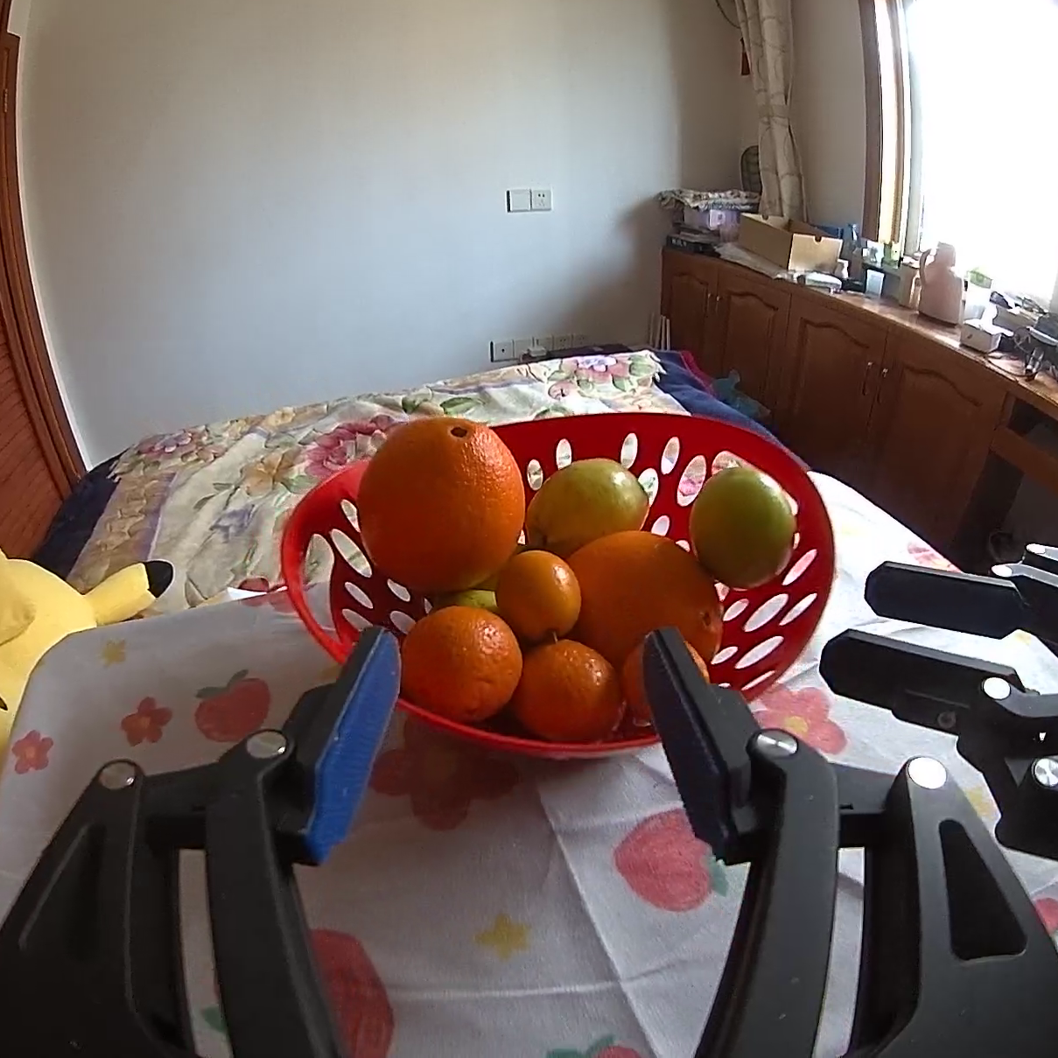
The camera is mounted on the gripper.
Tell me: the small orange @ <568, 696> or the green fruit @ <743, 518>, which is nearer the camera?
small orange
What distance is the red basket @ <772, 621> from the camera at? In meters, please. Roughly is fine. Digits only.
0.22
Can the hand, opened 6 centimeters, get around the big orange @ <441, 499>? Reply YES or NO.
NO.
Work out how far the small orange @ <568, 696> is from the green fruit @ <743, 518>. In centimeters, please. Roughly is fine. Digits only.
10
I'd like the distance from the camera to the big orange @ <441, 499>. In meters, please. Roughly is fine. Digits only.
0.22
